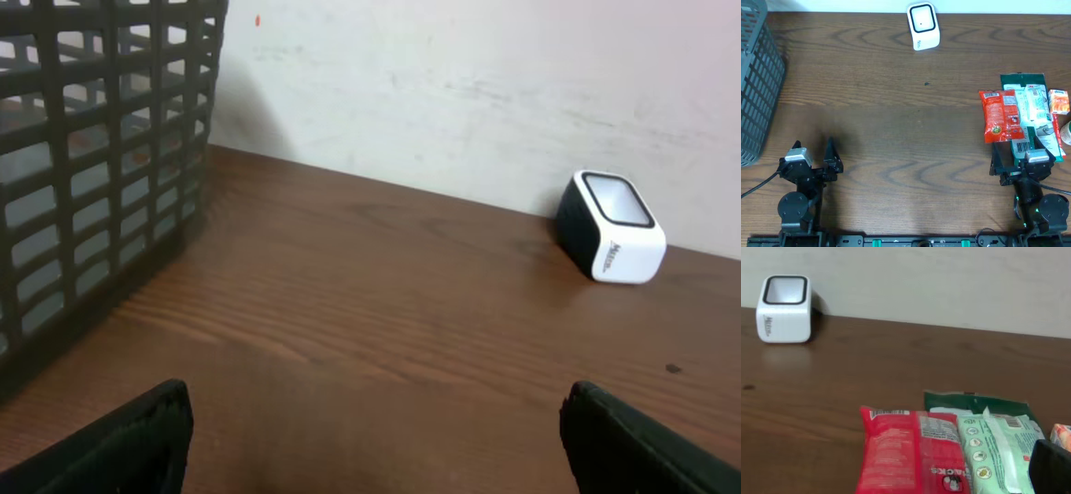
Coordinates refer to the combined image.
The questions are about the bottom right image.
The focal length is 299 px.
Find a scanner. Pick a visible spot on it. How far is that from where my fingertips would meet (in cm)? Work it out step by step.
Where the fingertips would meet: at (874, 470), depth ≈ 9.5 cm
Scanner: at (783, 307), depth ≈ 48.2 cm
Ahead = object depth - fingertip depth = 48.2 - 9.5 = 38.7 cm
Right of the fingertips ≈ -14.8 cm
Down from the fingertips ≈ -12.3 cm
Straight-line distance = sqrt(ahead^2 + right^2 + down^2) = sqrt(38.7^2 + (-14.8)^2 + (-12.3)^2) = 43.2 cm
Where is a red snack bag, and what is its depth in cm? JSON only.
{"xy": [916, 467], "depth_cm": 25.4}
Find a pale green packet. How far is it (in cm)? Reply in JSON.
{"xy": [994, 459], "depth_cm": 27.0}
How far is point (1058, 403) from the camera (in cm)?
40.5
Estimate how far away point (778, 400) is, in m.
0.382
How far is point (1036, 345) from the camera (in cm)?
55.5
